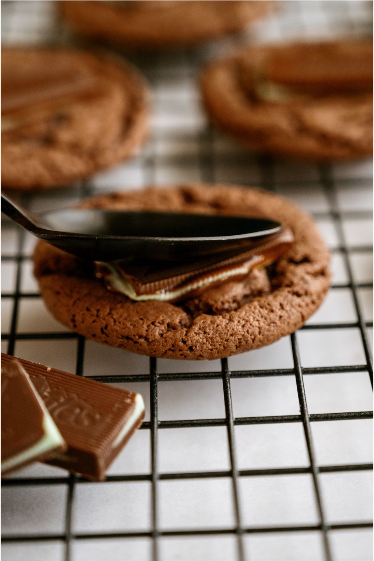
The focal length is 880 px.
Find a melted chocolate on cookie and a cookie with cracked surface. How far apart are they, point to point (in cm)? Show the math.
Melted chocolate on cookie: at (189, 272), depth ≈ 20.4 cm
Cookie with cracked surface: at (202, 314), depth ≈ 20.3 cm
Difference across the image ≈ 1.0 cm
Depth difference = 20.4 - 20.3 = 0.1 cm
Total distance = sqrt(difference across the image^2 + depth difference^2) = sqrt(1.0^2 + 0.1^2) = 1.0 cm
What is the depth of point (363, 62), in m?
0.272
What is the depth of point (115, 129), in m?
0.268
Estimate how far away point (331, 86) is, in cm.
27.2
